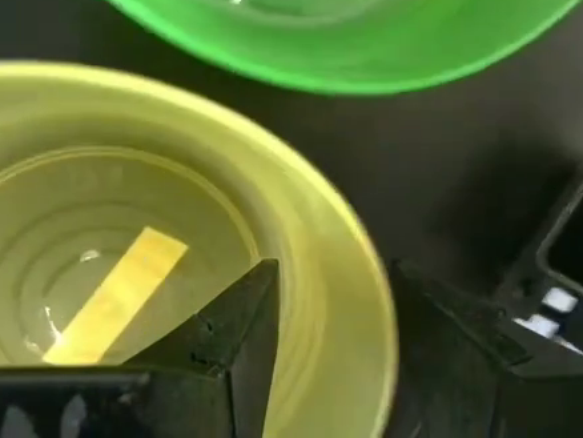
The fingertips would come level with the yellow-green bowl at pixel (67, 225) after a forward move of 0.8 cm.
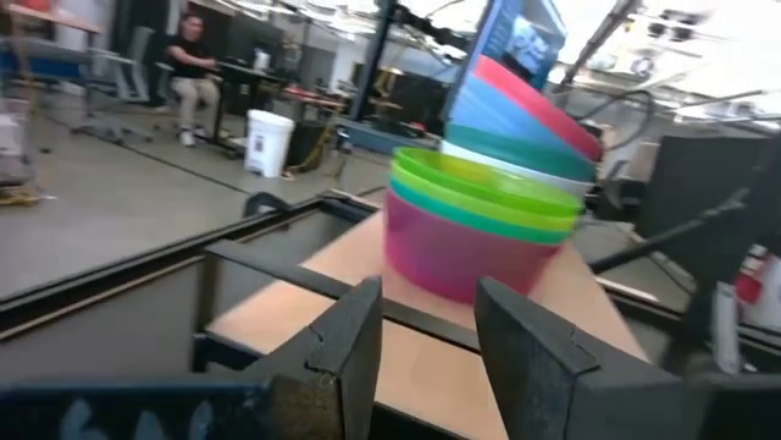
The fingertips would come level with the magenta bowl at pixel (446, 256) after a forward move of 10.1 cm.
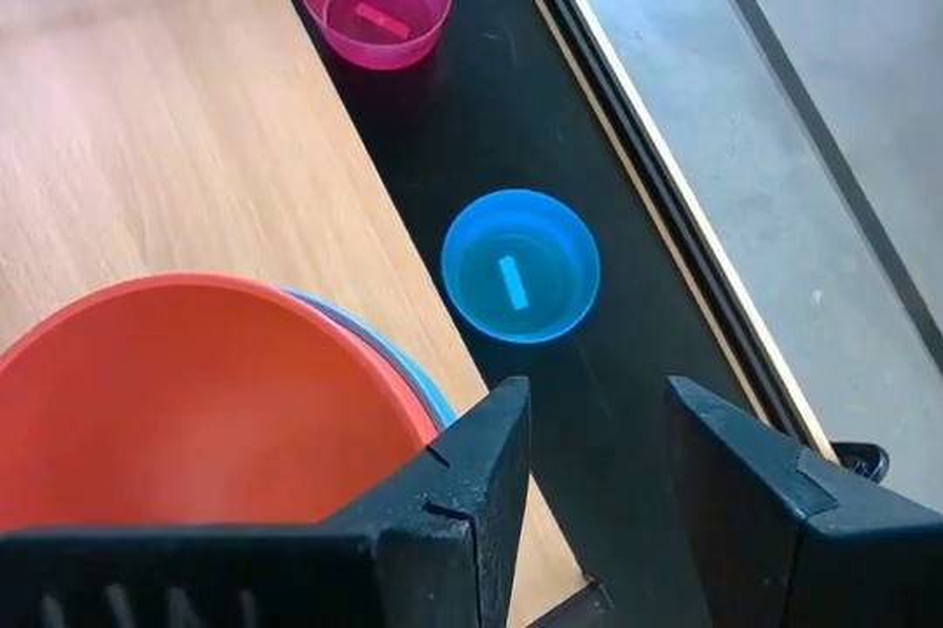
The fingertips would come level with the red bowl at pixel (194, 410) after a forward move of 6.7 cm.
